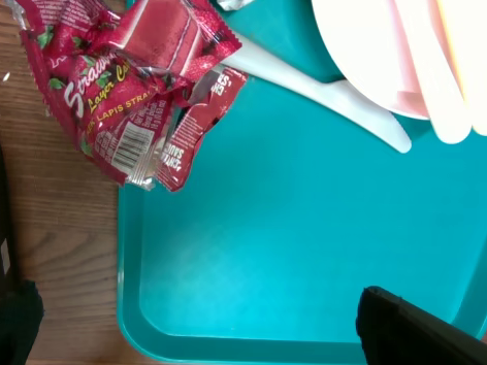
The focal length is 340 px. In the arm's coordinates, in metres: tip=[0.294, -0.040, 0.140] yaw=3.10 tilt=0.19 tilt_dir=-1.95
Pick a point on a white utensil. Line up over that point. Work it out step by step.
White utensil: pixel (441, 91)
Going straight down, the gripper lands at: (186, 175)
Gap right in the picture ≈ 0.151 m
Gap up in the picture ≈ 0.055 m
Picture right, in the arm's axes = (cos(yaw), sin(yaw)) = (cos(3.10), sin(3.10)) = (-0.999, 0.042)
Picture up, in the arm's axes = (-sin(yaw), cos(yaw)) = (-0.042, -0.999)
Move = gap right * picture right + gap up * picture up = 0.151 * (-0.999, 0.042) + 0.055 * (-0.042, -0.999) = (-0.153, -0.049) m
Target = tip + move = (0.294, -0.040) + (-0.153, -0.049) = (0.141, -0.089) m
Distance to move = sqrt((-0.153)^2 + (-0.049)^2) = 0.161 m
Lined up before the move (within 0.02 m)? 0.161 >= 0.02, so no
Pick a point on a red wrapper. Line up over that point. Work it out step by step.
Red wrapper: pixel (172, 34)
Going straight down, the gripper lands at: (186, 175)
Gap right in the picture ≈ -0.007 m
Gap up in the picture ≈ 0.084 m
Picture right, in the arm's axes = (cos(yaw), sin(yaw)) = (cos(3.10), sin(3.10)) = (-0.999, 0.042)
Picture up, in the arm's axes = (-sin(yaw), cos(yaw)) = (-0.042, -0.999)
Move = gap right * picture right + gap up * picture up = -0.007 * (-0.999, 0.042) + 0.084 * (-0.042, -0.999) = (0.003, -0.084) m
Target = tip + move = (0.294, -0.040) + (0.003, -0.084) = (0.297, -0.124) m
Distance to move = sqrt(0.003^2 + (-0.084)^2) = 0.084 m
Lined up before the move (within 0.02 m)? 0.084 >= 0.02, so no
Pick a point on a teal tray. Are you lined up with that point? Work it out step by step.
Teal tray: pixel (313, 216)
Going straight down, the gripper lands at: (186, 175)
Gap right in the picture ≈ 0.095 m
Gap up in the picture ≈ -0.036 m
Picture right, in the arm's axes = (cos(yaw), sin(yaw)) = (cos(3.10), sin(3.10)) = (-0.999, 0.042)
Picture up, in the arm's axes = (-sin(yaw), cos(yaw)) = (-0.042, -0.999)
Move = gap right * picture right + gap up * picture up = 0.095 * (-0.999, 0.042) + (-0.036) * (-0.042, -0.999) = (-0.093, 0.040) m
Target = tip + move = (0.294, -0.040) + (-0.093, 0.040) = (0.201, 0.000) m
Distance to move = sqrt((-0.093)^2 + 0.040^2) = 0.101 m
Lined up (within 0.02 m)? 0.101 >= 0.02, so no
